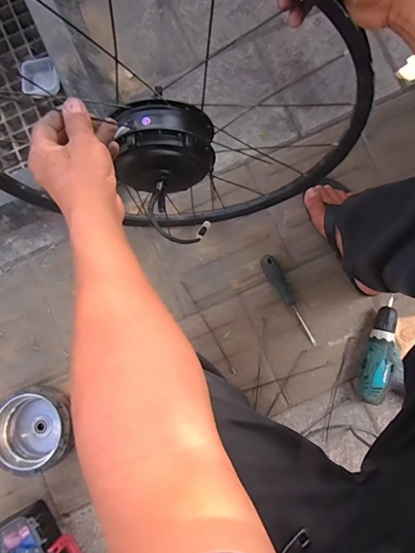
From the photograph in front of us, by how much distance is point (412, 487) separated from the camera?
401mm

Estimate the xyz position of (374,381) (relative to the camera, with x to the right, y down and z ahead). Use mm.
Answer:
(314, 198, 748)

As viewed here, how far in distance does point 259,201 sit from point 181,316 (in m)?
0.280

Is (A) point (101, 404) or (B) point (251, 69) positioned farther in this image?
(B) point (251, 69)

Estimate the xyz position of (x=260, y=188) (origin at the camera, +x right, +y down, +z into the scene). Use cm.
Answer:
(11.5, -19.0, 86.0)

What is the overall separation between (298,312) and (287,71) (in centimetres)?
51.4

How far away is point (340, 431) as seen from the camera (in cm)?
78.8

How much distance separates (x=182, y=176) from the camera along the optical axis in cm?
54.6

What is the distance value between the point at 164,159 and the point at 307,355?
496 millimetres

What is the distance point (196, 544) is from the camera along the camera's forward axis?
0.604 ft

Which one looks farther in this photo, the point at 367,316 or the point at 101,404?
the point at 367,316

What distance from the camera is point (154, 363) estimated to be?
279 mm

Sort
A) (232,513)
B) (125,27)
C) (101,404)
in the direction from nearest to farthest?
(232,513) < (101,404) < (125,27)

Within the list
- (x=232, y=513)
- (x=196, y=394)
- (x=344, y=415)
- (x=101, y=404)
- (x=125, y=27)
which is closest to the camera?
(x=232, y=513)

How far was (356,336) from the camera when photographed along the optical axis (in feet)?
2.666

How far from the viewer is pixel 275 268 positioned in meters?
0.801

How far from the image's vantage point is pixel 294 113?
0.855m

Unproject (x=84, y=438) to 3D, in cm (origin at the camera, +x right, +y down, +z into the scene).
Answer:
(-7.7, 10.1, 24.9)

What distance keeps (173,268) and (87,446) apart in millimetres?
586

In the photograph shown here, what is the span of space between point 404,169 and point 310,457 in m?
0.660

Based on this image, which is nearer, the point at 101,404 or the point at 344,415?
the point at 101,404

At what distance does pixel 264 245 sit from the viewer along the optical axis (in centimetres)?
84.3

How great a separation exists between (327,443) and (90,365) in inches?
25.89
